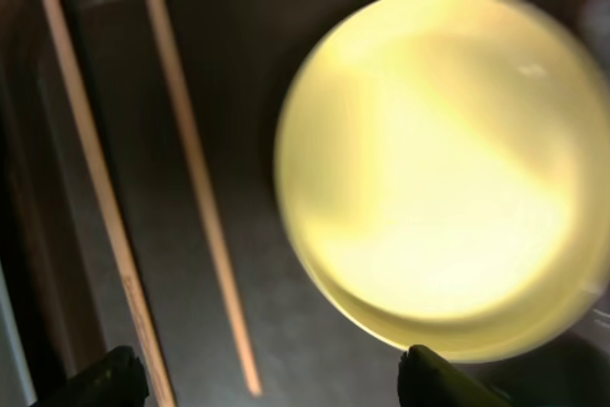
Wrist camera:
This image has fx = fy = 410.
The lateral offset of the round yellow plate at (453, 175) from the gripper fingertips is 10.2 cm to the right.
To be level with the round yellow plate, the gripper must still advance 13.8 cm.
